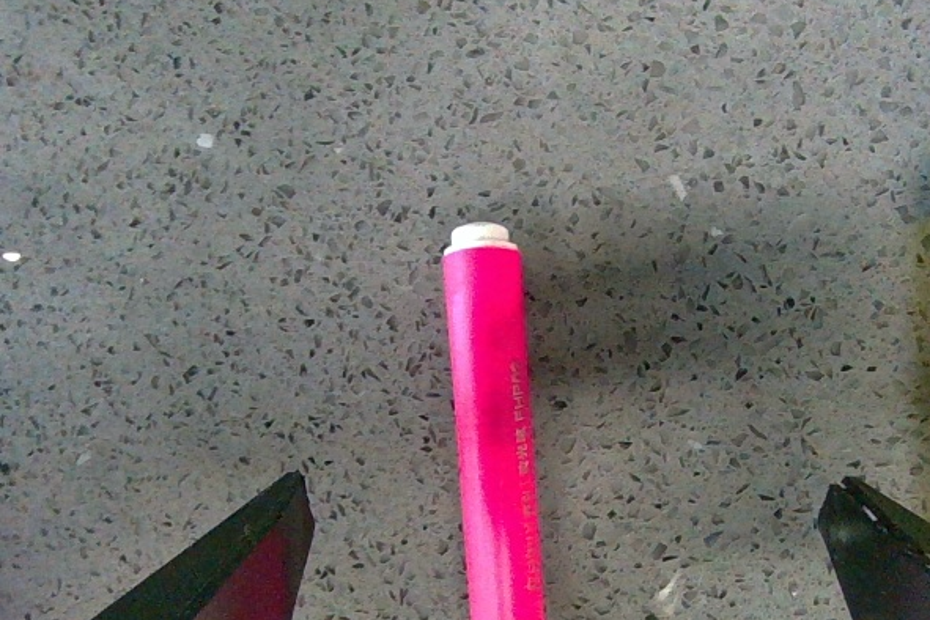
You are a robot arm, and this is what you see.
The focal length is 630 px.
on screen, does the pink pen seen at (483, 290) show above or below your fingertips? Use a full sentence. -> In the 2D image, the pink pen seen at (483, 290) is above the fingertips.
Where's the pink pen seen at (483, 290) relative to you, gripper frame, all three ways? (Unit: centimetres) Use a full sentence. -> Move 1.2 cm to the left, 1.9 cm up and 3.7 cm forward.
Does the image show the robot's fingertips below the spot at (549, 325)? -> Yes.
